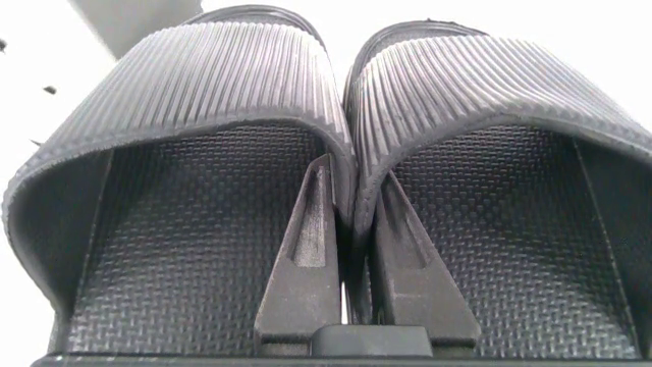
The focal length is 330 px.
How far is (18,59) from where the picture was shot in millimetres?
362

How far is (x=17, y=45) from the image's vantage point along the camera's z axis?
0.36 metres

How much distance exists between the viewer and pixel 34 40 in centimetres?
36.8

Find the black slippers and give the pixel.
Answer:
[225,112]
